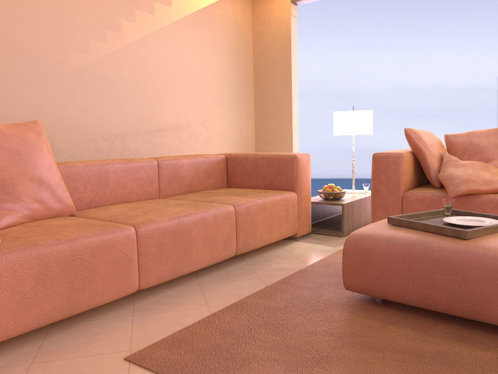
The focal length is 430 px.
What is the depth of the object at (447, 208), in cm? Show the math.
Opposite edges: (448, 198), (448, 216)
Actual span ≈ 9.3 cm
Span in the image = 216 - 198 = 18 px
Depth = focal length × actual span / span in the image = 430 × 9.3 / 18 = 222.2 cm
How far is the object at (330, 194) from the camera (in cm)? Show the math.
Opposite edges: (317, 192), (345, 192)
Actual span ≈ 23.1 cm
Span in the image = 345 - 317 = 28 px
Depth = focal length × actual span / span in the image = 430 × 23.1 / 28 = 354.8 cm
